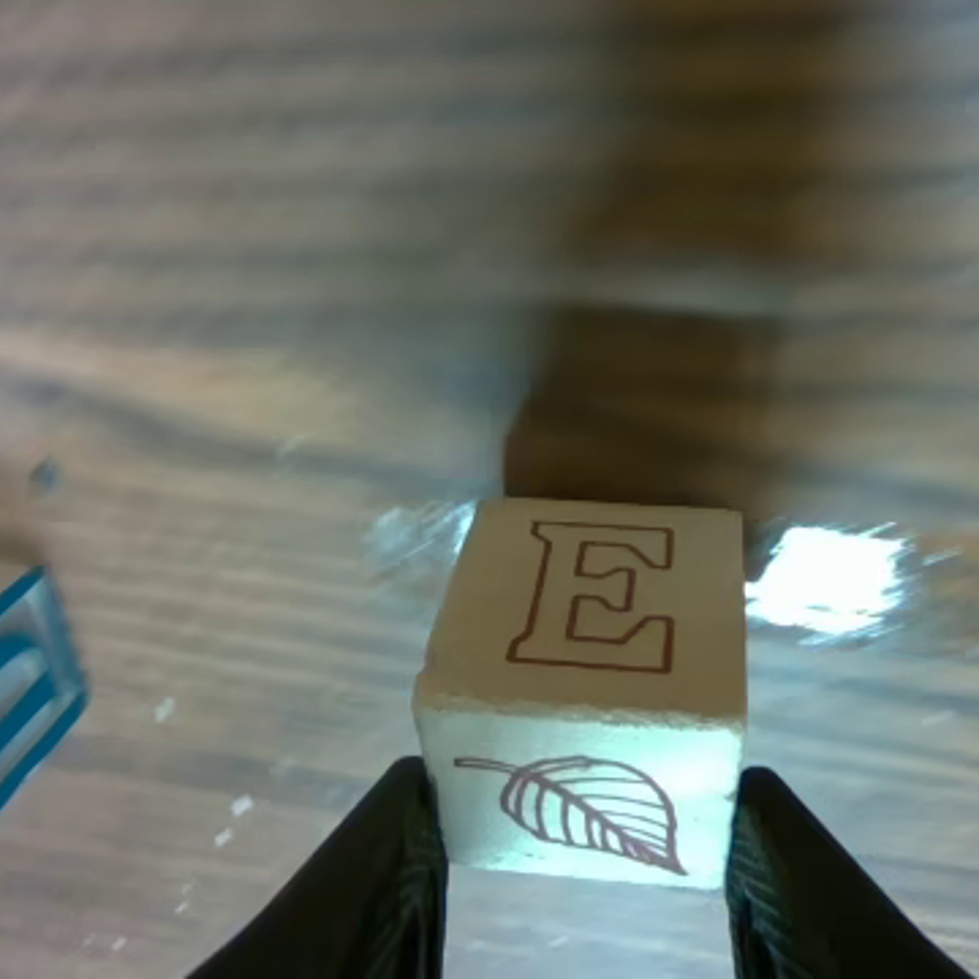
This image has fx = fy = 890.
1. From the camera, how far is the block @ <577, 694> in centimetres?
8.1
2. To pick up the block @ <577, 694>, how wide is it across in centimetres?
3.0
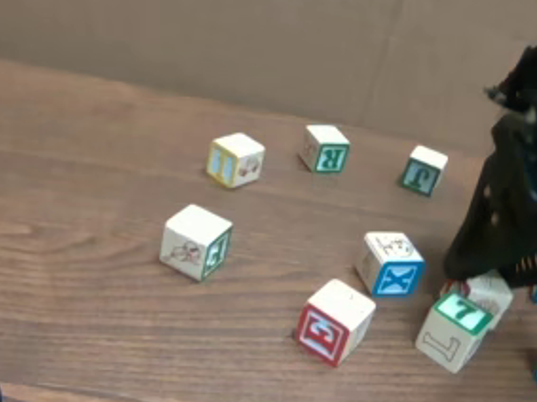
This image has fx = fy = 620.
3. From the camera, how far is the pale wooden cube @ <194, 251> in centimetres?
36.2
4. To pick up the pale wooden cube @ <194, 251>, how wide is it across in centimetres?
4.0
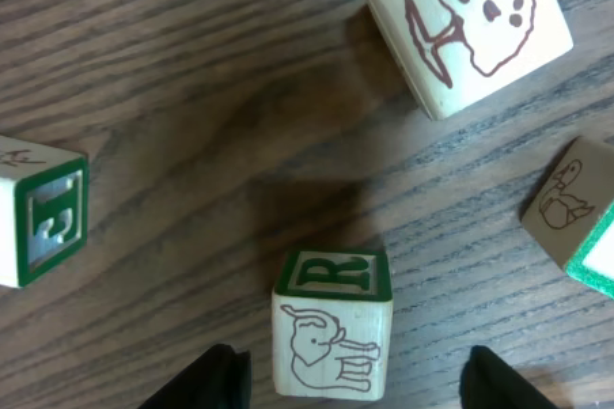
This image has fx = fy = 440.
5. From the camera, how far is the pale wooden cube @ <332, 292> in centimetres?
10.9
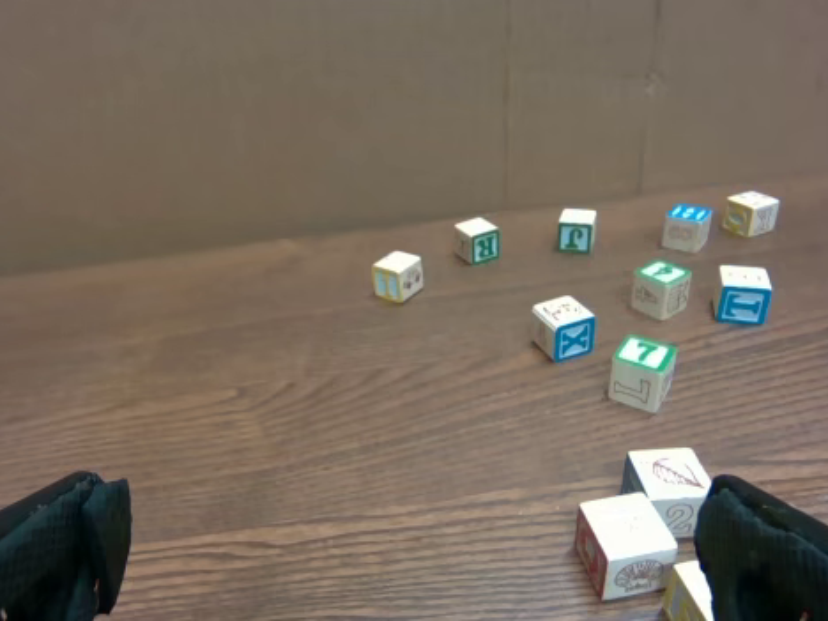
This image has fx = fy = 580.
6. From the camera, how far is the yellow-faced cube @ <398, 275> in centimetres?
46.2
